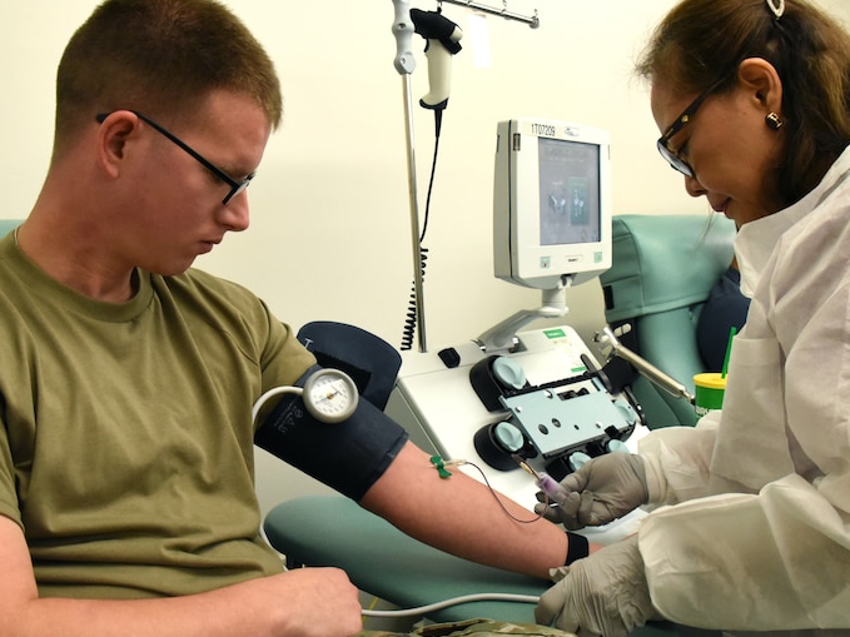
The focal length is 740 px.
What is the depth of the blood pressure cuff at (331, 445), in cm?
108.1
